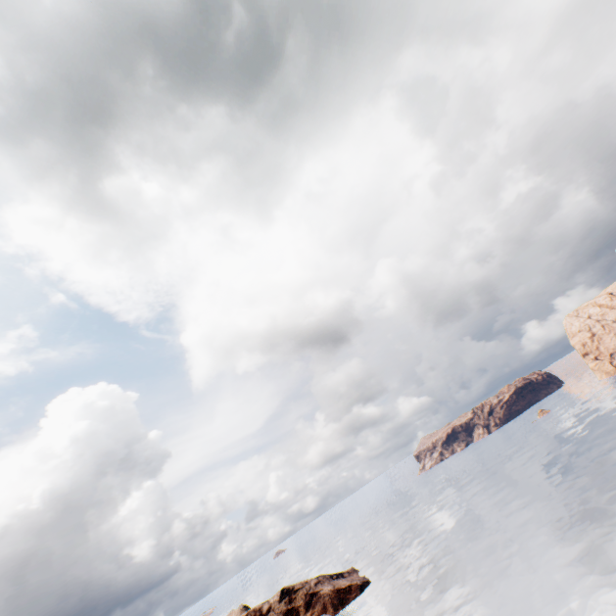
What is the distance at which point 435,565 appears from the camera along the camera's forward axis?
211ft

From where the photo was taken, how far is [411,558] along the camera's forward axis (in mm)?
75884

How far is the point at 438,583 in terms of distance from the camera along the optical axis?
5703 centimetres

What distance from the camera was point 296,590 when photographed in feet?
258

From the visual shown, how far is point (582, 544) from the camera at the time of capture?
42.7 metres

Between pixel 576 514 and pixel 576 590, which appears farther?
pixel 576 514

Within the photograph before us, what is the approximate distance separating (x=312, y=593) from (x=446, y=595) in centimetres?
4031

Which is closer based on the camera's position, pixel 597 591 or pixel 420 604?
pixel 597 591

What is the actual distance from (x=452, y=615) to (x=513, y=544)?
1644 centimetres

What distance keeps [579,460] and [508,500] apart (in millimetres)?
17415

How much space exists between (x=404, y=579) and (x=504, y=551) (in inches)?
1001

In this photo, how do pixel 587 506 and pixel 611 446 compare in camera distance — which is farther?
pixel 611 446

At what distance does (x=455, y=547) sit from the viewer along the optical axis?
66308 mm

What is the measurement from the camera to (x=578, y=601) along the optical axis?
3442 centimetres

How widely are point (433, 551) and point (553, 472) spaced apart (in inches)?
1289

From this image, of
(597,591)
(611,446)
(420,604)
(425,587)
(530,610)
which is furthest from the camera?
(611,446)

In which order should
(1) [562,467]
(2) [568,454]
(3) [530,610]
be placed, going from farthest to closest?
(2) [568,454], (1) [562,467], (3) [530,610]

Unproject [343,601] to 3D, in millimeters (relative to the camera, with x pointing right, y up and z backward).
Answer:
(8312, -69267, -74061)

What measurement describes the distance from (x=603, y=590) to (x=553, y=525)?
66.1 feet

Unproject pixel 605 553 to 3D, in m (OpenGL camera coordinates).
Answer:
(36.36, -29.97, -38.57)

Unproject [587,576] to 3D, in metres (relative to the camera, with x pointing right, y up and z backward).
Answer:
(32.72, -31.41, -37.01)

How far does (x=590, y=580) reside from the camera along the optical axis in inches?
1425

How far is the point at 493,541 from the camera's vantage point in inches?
2328
